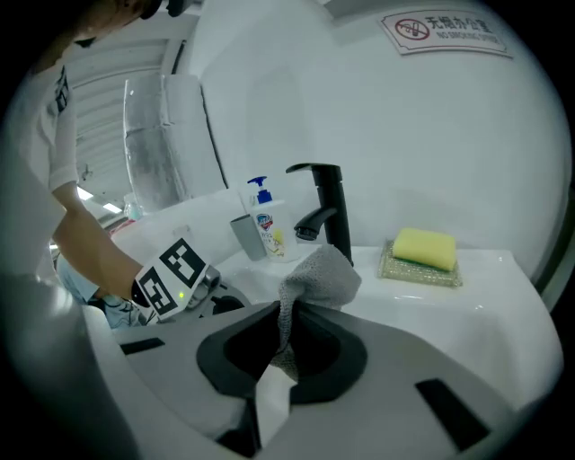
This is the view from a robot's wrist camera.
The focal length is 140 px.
camera range to point (294, 311) = 0.089 m
point (260, 280) to point (331, 136) depth separation = 0.084 m
point (313, 227) to point (256, 272) straight line = 0.241 m
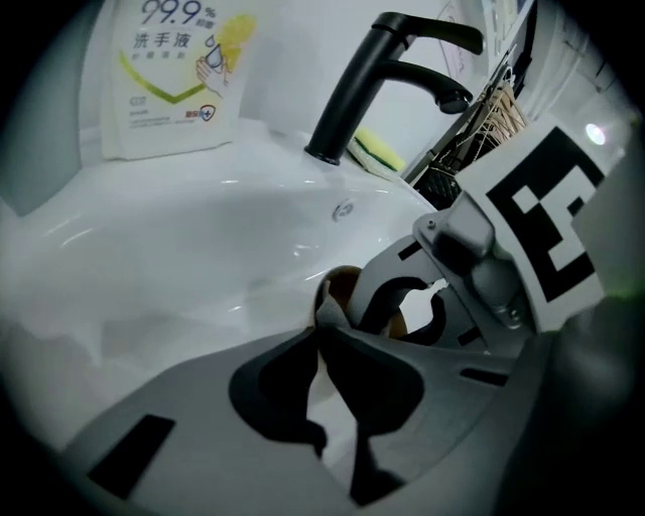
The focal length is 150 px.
camera range to point (237, 144) = 0.093 m
point (338, 203) to point (250, 156) depth separation = 0.054 m
point (338, 203) to point (395, 219) straight line = 0.221 m
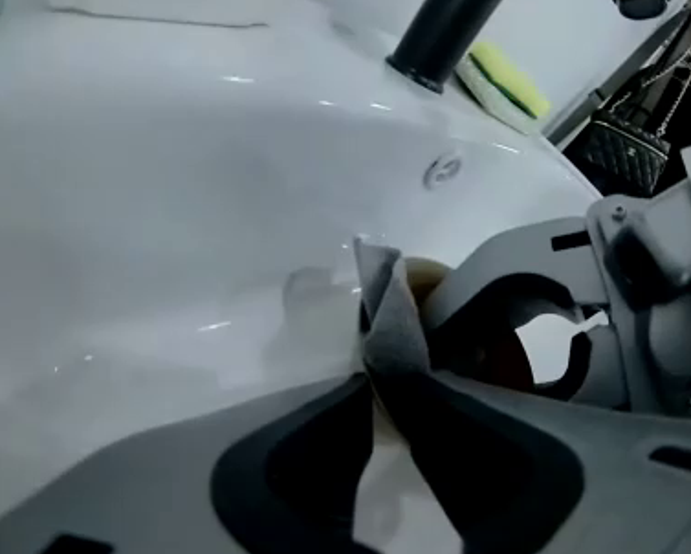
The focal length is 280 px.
camera range to point (477, 395) = 0.077 m
point (589, 76) to point (186, 184) depth separation = 0.223 m
point (389, 101) to point (477, 395) straight line = 0.124 m
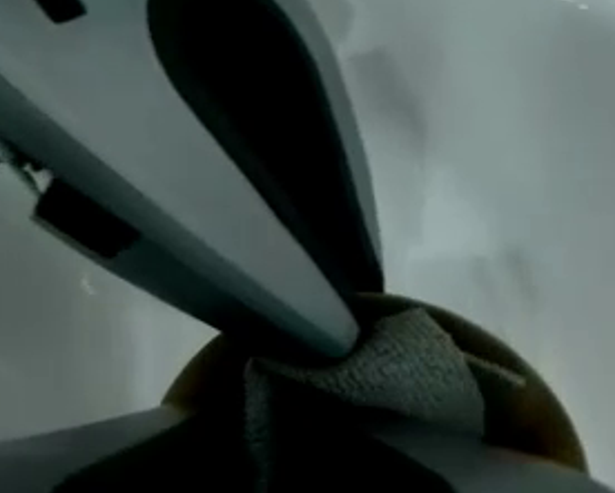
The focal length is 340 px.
camera range to point (248, 228) = 0.066 m
point (475, 97) to point (116, 197) depth separation = 0.075 m
point (446, 239) to point (248, 228) straight line = 0.113 m
